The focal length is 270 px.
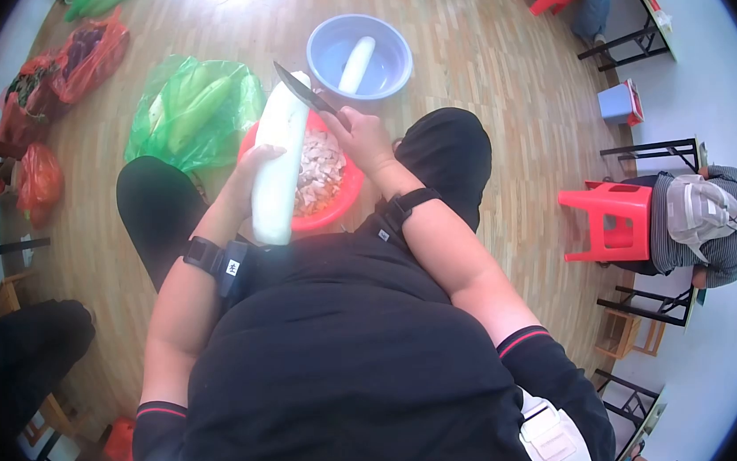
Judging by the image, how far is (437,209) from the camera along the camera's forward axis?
0.34 meters

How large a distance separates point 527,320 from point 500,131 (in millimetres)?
899

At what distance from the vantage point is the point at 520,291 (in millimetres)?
1013

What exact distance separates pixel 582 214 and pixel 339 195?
4.075ft

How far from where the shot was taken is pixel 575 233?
3.587ft

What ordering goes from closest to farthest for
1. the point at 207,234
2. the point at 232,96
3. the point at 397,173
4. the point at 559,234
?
the point at 207,234
the point at 397,173
the point at 232,96
the point at 559,234

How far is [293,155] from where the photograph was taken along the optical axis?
0.33 m

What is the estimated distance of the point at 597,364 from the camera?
4.518ft

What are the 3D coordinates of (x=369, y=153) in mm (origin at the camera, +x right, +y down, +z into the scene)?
(1, -106, 365)

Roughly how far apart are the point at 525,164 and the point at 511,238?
0.31 m

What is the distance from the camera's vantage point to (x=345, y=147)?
1.208ft

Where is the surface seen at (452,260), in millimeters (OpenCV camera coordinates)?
(102, 36, 321)

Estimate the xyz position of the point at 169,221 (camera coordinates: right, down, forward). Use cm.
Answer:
(-31.7, -1.2, 34.9)

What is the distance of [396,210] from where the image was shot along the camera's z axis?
0.36 meters

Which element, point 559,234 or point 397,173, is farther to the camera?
point 559,234

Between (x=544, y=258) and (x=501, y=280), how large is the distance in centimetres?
97.5

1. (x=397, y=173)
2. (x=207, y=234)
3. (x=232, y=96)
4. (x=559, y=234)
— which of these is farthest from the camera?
(x=559, y=234)

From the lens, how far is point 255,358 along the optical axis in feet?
0.53

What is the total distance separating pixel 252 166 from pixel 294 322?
0.648 ft

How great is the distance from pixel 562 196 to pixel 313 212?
1.11 meters

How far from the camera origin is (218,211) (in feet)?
0.99

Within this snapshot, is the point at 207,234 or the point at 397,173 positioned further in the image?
the point at 397,173
